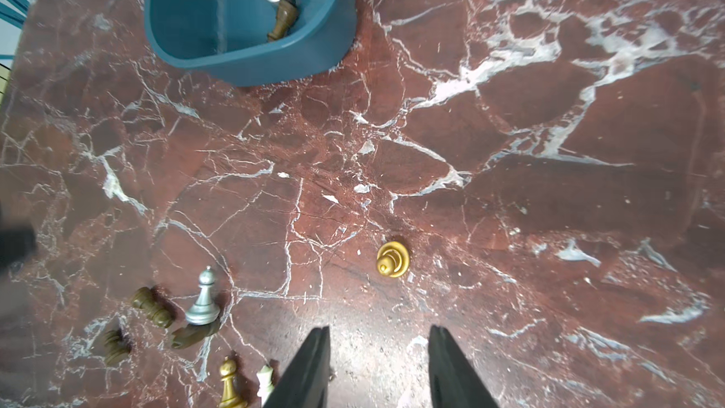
After mirroring the image left-to-right, which would appear higher, the silver pawn at <205, 311> or the gold pawn at <232, 405>? the silver pawn
Relative to the gold pawn at <232, 405>, is the camera's pointing error a leftward one? no
